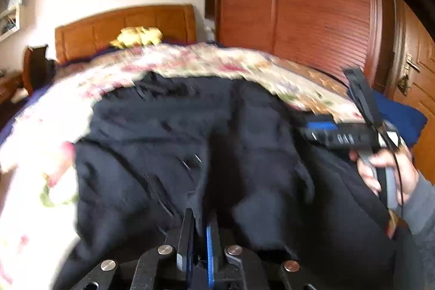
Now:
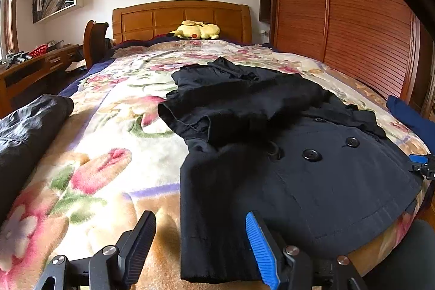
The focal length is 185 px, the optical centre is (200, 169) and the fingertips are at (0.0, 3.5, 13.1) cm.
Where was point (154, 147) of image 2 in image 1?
[51, 225]
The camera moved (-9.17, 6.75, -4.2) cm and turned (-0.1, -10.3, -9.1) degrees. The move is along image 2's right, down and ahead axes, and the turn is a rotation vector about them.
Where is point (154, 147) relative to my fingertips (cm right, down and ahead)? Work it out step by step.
Same point in image 1: (51, 225)
Lens distortion: too large to triangulate
Estimated depth ≈ 22.7 cm
Right of the camera ≈ -5.8 cm
Down from the camera ≈ -2.7 cm
Offset = (right, down, depth) − fingertips = (-5.8, -2.7, 22.7) − (0.0, 3.5, 13.1) = (-5.8, -6.2, 9.6) cm
Between the fingers? no
